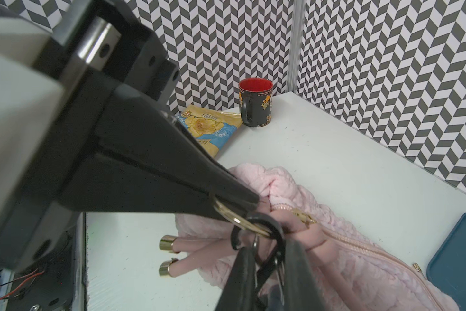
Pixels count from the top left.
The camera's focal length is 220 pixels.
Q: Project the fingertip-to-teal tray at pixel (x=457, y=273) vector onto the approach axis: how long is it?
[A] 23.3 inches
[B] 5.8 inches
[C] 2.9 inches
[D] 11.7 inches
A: B
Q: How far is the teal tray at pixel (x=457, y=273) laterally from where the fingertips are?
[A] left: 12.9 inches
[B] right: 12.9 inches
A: B
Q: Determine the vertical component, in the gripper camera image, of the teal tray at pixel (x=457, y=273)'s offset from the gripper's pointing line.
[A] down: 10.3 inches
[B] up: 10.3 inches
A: A
